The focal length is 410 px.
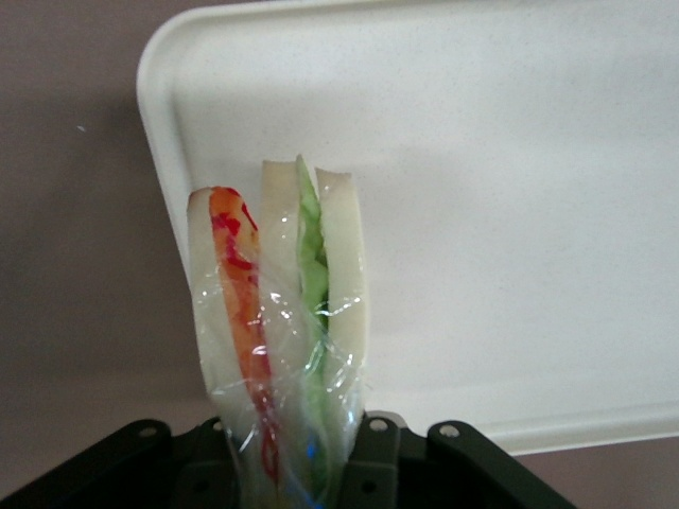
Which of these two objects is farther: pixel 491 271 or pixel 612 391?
pixel 612 391

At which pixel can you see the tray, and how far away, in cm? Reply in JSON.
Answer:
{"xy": [508, 212], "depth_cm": 21.0}

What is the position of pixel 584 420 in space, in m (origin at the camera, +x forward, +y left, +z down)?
(0.276, -0.163, 0.109)

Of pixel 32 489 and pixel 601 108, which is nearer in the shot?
pixel 32 489

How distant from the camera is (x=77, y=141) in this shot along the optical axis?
0.18 metres

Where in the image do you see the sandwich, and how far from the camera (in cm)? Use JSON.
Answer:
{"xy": [281, 319], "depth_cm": 10.1}

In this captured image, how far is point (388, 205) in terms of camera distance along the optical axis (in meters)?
0.20

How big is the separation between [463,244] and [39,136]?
207mm

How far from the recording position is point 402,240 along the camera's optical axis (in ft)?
0.70

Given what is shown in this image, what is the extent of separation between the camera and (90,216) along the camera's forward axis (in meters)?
0.20

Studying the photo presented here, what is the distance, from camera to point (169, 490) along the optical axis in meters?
0.10

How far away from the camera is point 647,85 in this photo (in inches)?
7.41

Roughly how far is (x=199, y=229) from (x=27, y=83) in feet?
0.44

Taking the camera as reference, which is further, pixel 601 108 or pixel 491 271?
pixel 491 271

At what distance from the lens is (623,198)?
211 millimetres

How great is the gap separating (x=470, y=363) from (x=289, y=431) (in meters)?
0.18

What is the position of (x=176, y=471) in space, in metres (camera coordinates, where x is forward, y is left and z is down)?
(0.103, 0.042, 0.053)

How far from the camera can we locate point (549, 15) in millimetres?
174

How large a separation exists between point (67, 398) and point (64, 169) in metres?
0.14
